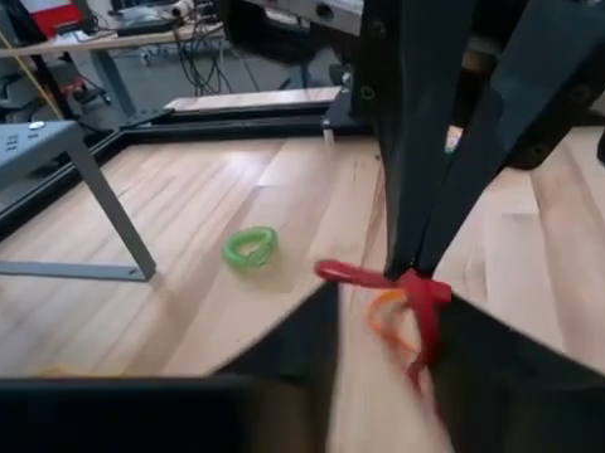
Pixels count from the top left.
Is point x=446, y=97 more in the foreground than point x=174, y=132? Write 1 for yes and 0 for no.
Answer: 1
From this vantage point, how far off is point x=30, y=59? I need it in centimeters. Number only.
Answer: 235.1
How far into the scene is point x=294, y=424, counting from the camera? I need it in centimeters. Number only.
Answer: 5.5
what is distance of point x=305, y=191 to the camera
I need it in centimeters. Number only.
Answer: 42.0
How far do you reckon point x=446, y=97 is from point x=98, y=326? I need it in centimeters. Number only.
Answer: 31.0
